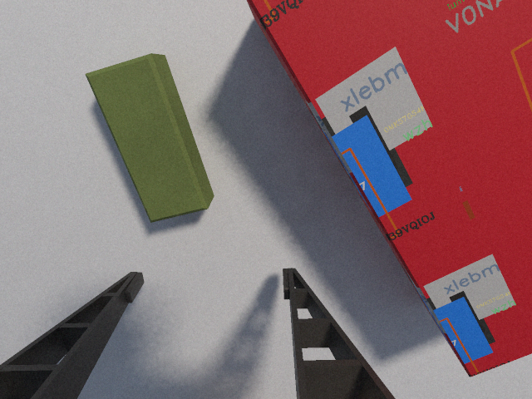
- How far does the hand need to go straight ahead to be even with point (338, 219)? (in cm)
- 1.2cm
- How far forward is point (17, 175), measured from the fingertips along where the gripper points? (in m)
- 0.013m
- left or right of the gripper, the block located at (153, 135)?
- left
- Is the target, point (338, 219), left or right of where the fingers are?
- right
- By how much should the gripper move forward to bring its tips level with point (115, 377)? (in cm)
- 1.4cm
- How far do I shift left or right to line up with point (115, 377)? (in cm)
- left: 6.3cm
